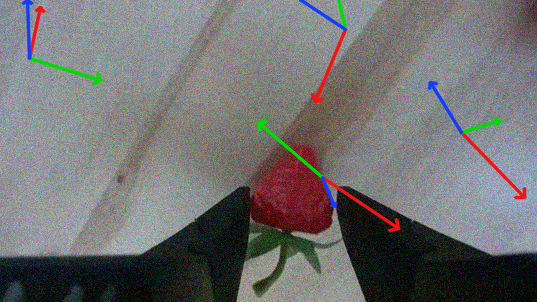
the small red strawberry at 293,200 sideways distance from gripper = left by 0.2 centimeters
